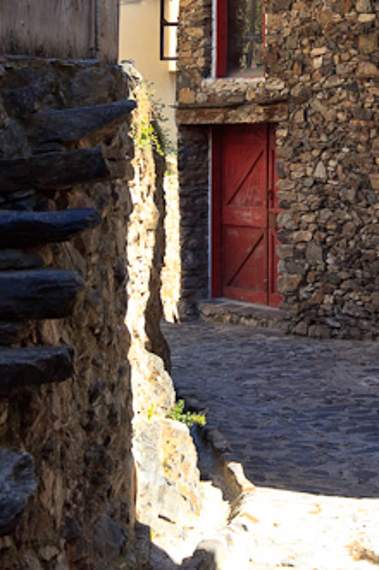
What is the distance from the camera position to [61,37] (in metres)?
4.66

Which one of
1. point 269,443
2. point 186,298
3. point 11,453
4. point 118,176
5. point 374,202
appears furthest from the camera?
point 186,298

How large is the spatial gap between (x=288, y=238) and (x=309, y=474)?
258 inches

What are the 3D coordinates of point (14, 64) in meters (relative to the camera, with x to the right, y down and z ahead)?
(-0.67, -0.84, 4.22)

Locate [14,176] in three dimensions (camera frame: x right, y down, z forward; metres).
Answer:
(-0.60, -0.37, 3.84)

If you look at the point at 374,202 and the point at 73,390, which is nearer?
the point at 73,390

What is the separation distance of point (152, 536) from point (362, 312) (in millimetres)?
8254

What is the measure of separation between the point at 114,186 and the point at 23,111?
0.87 metres

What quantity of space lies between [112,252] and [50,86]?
3.10 feet

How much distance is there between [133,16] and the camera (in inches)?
795

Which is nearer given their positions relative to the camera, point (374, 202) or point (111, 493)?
point (111, 493)

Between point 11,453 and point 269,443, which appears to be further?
point 269,443

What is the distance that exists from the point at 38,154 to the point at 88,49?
96cm

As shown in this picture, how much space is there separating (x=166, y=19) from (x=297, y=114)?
15.9ft

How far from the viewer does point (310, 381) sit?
465 inches

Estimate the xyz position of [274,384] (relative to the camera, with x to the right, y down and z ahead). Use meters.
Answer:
(0.88, 1.01, 11.69)

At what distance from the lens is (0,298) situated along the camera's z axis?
351 cm

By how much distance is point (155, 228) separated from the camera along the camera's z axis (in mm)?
9540

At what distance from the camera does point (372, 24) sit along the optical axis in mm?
13240

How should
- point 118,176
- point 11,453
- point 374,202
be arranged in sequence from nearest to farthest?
1. point 11,453
2. point 118,176
3. point 374,202

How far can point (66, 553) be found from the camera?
4194mm

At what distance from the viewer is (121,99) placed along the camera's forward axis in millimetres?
4865

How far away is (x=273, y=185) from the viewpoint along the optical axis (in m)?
15.8
